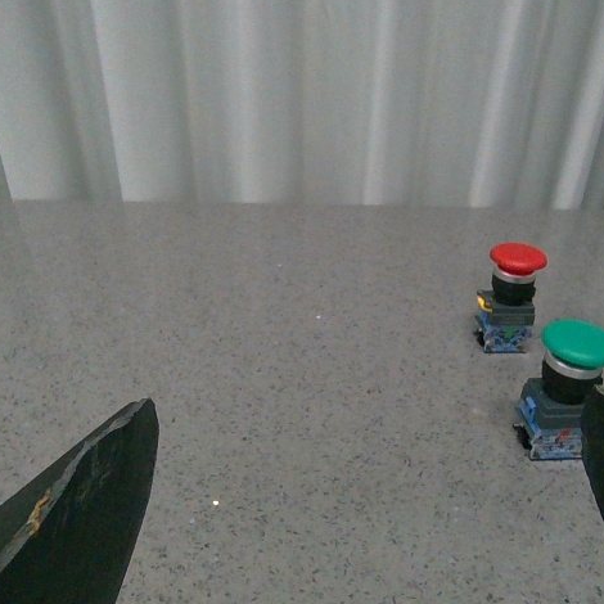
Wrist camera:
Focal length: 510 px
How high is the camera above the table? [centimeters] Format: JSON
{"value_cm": 22.4}
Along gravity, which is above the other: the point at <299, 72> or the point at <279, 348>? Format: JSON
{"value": "point at <299, 72>"}
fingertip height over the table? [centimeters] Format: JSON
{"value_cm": 15.6}
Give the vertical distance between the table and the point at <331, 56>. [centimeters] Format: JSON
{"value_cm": 18.1}
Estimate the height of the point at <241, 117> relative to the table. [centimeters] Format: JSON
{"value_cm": 11.1}
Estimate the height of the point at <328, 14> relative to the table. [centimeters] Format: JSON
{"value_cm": 22.6}
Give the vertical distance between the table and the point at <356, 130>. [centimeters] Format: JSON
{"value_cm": 9.6}
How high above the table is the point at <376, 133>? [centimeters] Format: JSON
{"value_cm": 9.4}
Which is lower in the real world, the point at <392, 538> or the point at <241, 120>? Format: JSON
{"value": "point at <392, 538>"}
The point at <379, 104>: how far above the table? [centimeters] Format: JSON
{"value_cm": 12.9}
